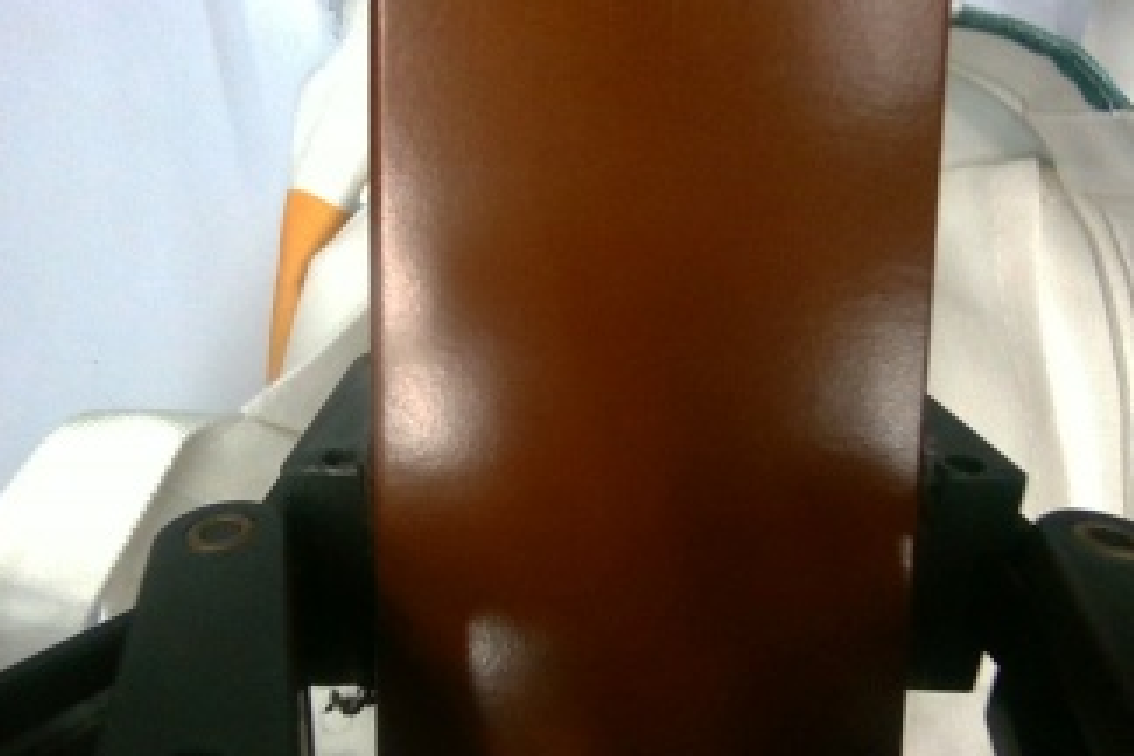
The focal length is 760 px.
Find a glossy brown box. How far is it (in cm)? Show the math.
Pixel: (659, 103)
Endpoints: (376, 364), (922, 364)
Size in pixels = 922 - 376 = 546 px
True size ~ 5.0 cm
Depth = focal length * true size / size in pixels = 760 * 5.0 / 546 = 7.0 cm
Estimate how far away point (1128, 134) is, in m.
0.157
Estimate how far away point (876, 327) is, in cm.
6.9
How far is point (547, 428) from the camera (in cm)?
7.1
